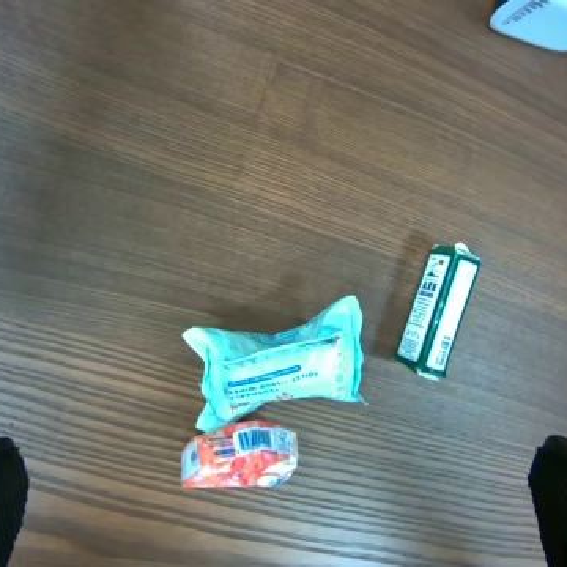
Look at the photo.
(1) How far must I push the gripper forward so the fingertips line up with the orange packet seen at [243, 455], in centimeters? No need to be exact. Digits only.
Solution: 18
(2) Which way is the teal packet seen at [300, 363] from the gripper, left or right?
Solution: right
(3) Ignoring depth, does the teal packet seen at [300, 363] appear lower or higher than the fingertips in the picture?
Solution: higher
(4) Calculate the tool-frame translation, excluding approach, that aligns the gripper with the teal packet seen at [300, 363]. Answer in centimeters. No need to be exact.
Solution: 1 to the right and 12 down
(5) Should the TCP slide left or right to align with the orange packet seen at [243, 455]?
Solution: left
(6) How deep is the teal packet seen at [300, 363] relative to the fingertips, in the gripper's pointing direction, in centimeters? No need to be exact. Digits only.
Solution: 21
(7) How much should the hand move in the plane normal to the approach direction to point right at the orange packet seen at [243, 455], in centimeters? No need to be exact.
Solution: 3 to the left and 17 down
